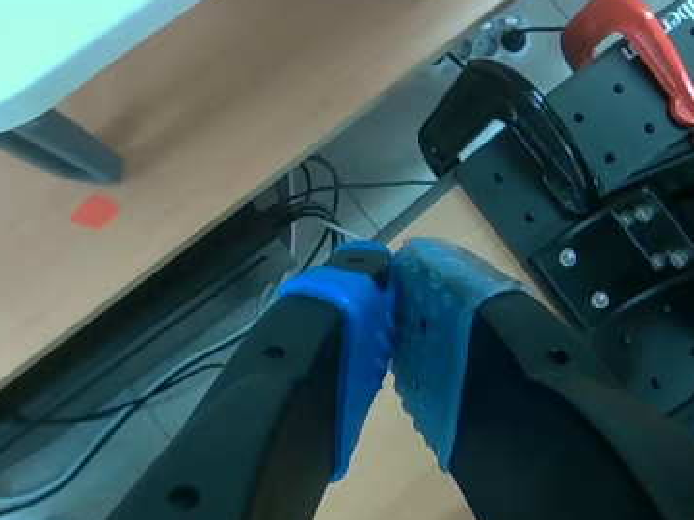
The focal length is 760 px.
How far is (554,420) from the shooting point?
0.281 feet

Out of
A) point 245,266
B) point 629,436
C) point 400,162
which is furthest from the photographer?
point 400,162

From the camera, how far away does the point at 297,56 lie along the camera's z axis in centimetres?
46.9

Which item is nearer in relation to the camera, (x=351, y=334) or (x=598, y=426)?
(x=598, y=426)

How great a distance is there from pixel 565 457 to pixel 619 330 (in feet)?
1.27

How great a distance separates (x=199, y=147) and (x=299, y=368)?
0.39 metres

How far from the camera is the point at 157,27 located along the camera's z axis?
0.26 meters

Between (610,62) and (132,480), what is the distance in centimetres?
97.8

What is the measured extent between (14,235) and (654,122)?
0.39 m

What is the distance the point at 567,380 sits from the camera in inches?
3.41

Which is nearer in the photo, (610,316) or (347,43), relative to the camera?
(610,316)

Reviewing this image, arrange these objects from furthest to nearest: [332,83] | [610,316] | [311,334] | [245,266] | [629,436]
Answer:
1. [245,266]
2. [332,83]
3. [610,316]
4. [311,334]
5. [629,436]

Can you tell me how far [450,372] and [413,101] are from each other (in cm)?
105.4

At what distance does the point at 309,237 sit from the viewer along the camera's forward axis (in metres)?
1.09

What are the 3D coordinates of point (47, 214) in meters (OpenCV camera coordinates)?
(-0.185, -0.028, 0.460)

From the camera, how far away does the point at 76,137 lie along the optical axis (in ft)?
1.17

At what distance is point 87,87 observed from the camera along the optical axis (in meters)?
0.46

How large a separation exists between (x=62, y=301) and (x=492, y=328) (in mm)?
409

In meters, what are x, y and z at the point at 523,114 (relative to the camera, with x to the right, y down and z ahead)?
(0.100, -0.083, 0.433)

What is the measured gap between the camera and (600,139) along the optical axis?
45.1cm

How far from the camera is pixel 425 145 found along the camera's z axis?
59.6 cm

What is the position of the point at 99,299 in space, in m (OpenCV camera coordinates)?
(-0.152, 0.024, 0.460)

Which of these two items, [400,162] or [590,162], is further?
[400,162]
